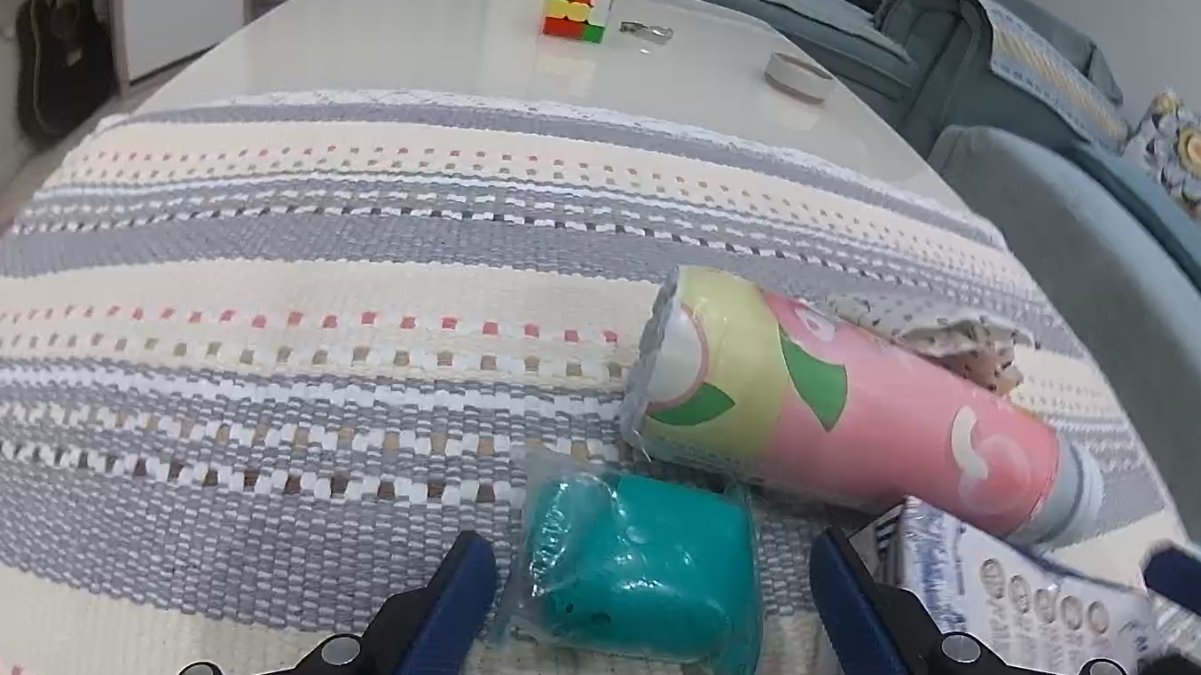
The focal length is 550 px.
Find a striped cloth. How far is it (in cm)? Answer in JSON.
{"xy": [301, 367], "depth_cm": 13.7}
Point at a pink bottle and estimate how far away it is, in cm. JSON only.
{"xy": [859, 412], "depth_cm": 12.5}
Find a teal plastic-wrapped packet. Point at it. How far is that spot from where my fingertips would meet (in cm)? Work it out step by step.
Where the fingertips would meet: at (653, 545), depth ≈ 13.1 cm
Teal plastic-wrapped packet: at (642, 589), depth ≈ 10.3 cm
Forward = object depth - fingertip depth = 10.3 - 13.1 = -2.8 cm
Right of the fingertips ≈ -0.2 cm
Down from the fingertips ≈ 0.2 cm
Total distance = √(forward² + right² + down²) = √((-2.8)² + (-0.2)² + 0.2²) = 2.8 cm
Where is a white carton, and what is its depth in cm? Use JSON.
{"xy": [1037, 607], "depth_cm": 11.1}
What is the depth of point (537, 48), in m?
0.367
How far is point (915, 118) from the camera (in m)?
1.042
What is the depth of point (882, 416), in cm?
12.6
